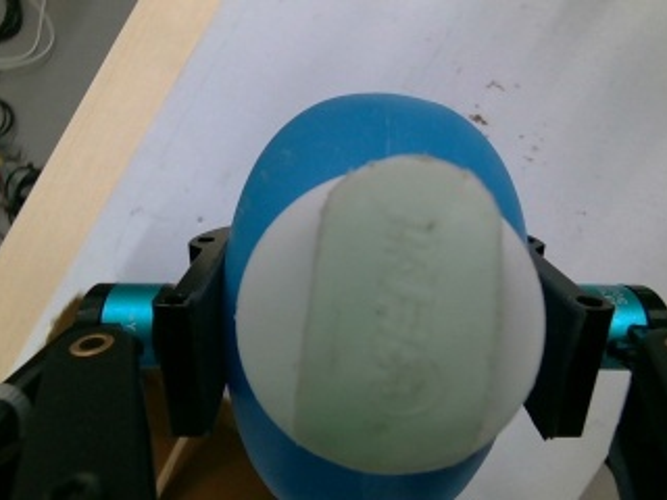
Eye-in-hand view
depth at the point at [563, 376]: 8.3 cm
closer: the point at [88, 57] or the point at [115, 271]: the point at [115, 271]
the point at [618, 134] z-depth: 39.1 cm
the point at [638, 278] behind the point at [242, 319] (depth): 32.0 cm
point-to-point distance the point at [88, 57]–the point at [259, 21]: 98.7 cm
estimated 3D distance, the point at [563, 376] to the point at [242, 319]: 5.9 cm
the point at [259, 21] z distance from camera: 42.2 cm
